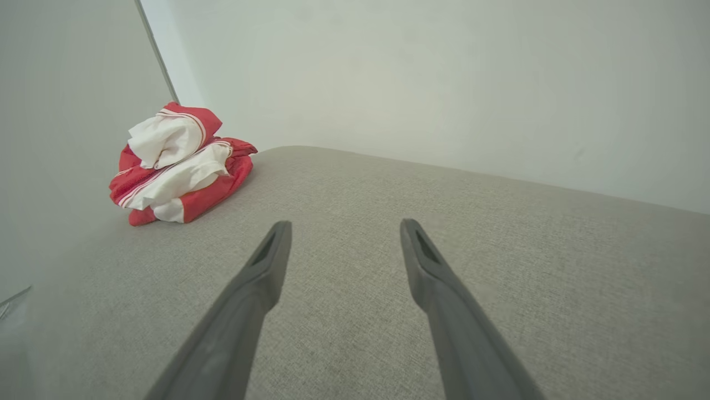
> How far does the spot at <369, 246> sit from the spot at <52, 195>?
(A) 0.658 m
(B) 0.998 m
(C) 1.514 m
(B) 0.998 m
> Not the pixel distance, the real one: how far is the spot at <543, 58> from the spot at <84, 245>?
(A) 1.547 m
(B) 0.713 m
(B) 0.713 m
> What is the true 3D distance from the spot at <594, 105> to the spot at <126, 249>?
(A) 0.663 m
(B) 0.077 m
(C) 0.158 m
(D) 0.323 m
(A) 0.663 m
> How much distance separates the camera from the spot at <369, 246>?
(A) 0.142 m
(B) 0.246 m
(B) 0.246 m
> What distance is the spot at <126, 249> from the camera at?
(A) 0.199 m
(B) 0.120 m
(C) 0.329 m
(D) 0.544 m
(C) 0.329 m
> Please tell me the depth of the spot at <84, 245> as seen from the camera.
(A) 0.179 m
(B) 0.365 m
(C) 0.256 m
(B) 0.365 m
